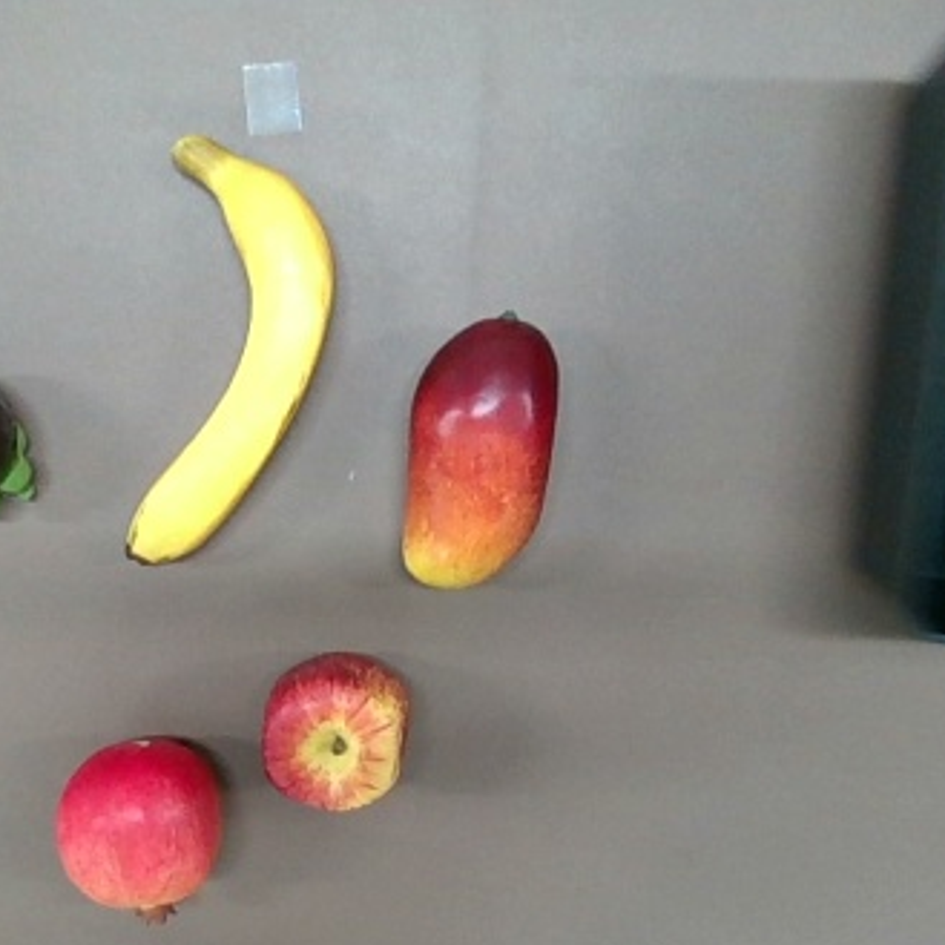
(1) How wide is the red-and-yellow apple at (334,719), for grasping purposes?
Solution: 0.061m
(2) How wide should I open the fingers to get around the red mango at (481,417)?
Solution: 0.060m
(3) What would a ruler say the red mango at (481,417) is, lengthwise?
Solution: 0.113m
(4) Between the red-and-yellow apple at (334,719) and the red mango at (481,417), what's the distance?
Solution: 0.145m
